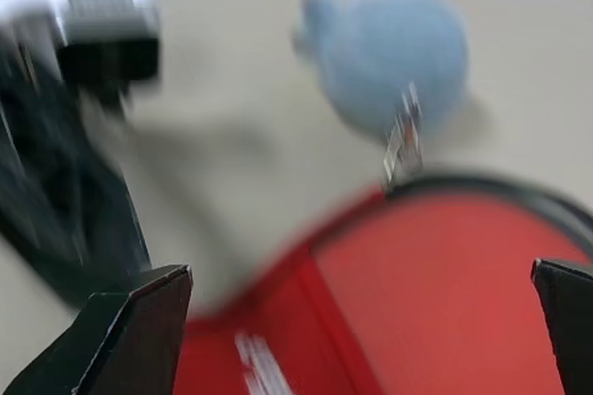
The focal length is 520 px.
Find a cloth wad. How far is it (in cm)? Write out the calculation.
Pixel: (395, 54)
Edge pixels: (314, 65), (468, 65)
Size in pixels = 468 − 314 = 154 px
Physical size ≈ 7.2 cm
Distance = focal length × physical size / size in pixels = 520 × 7.2 / 154 = 24.3 cm
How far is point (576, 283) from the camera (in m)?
0.090
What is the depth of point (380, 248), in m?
0.234
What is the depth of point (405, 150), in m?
0.257
